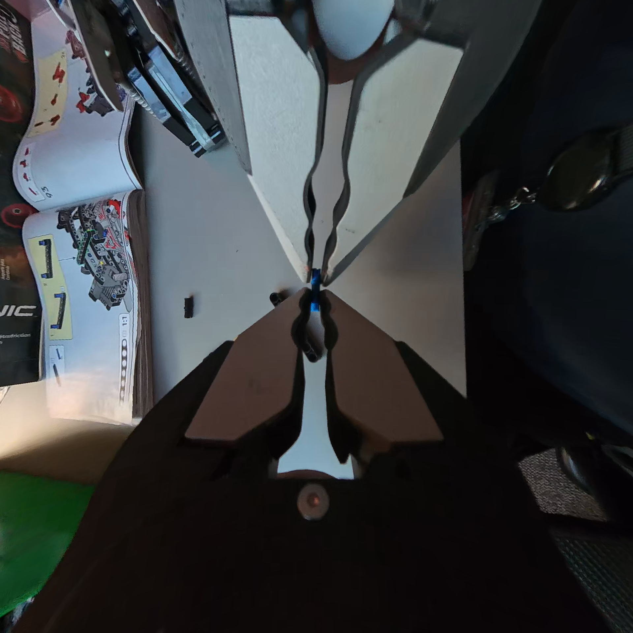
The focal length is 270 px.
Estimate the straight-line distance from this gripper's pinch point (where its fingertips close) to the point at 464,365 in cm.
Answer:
9.8

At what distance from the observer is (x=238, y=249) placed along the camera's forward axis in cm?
19.8

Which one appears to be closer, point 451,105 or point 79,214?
point 451,105

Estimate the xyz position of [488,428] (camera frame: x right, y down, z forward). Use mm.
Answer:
(43, 28, 67)

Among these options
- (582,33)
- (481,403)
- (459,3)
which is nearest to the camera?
(459,3)

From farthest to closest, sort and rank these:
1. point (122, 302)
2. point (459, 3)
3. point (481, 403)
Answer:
point (481, 403), point (122, 302), point (459, 3)

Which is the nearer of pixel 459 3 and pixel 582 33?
pixel 459 3

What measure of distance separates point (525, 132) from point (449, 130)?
0.362ft

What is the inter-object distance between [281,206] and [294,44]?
4.7 cm

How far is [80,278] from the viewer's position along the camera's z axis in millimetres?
230

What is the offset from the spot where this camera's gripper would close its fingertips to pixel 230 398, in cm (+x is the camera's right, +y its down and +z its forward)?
(-2.4, 3.8, -7.8)

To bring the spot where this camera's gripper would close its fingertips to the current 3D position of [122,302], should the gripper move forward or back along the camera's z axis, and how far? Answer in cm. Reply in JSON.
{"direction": "forward", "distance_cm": 6.5}

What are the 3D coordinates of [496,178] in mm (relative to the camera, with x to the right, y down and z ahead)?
(112, -86, 166)

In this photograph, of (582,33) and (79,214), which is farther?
(79,214)

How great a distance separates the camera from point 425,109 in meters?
0.080

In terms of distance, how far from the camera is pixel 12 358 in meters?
0.239

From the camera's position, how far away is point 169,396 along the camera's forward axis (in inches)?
2.96

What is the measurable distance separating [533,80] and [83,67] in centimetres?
35.7

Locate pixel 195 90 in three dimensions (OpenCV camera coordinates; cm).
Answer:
(-7.2, -13.5, 15.9)

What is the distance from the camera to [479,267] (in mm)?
194

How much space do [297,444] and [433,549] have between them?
0.155 meters

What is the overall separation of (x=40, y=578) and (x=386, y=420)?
20.6 cm

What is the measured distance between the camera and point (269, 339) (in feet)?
0.318

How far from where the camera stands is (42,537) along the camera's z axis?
0.169 meters

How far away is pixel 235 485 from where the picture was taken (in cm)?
5.2

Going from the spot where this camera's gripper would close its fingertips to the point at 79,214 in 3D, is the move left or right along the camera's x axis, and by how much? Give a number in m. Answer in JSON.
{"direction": "left", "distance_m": 0.197}

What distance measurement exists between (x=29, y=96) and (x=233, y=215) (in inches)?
10.11
